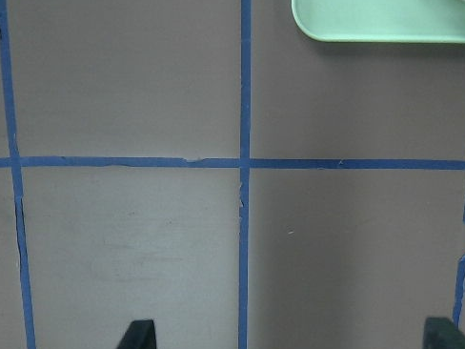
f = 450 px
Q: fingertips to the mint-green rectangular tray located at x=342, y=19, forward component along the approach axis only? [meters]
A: 0.315 m in the pointing direction.
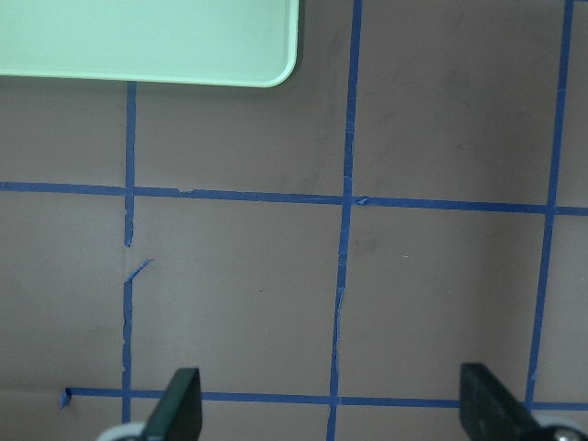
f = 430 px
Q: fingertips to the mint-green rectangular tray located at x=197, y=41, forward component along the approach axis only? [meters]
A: 0.320 m in the pointing direction.
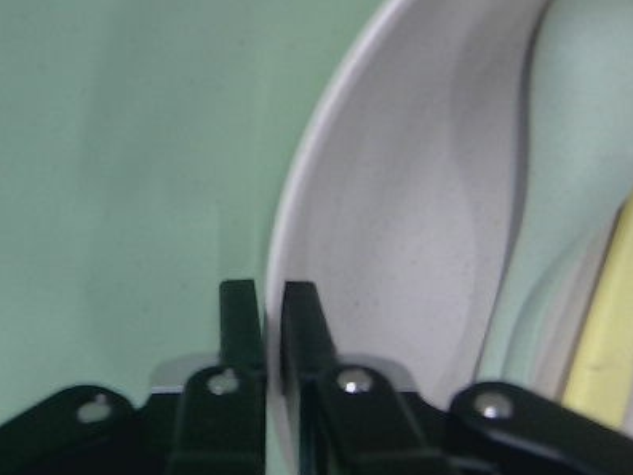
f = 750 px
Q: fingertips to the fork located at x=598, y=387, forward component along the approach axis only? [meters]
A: 0.041 m in the pointing direction.
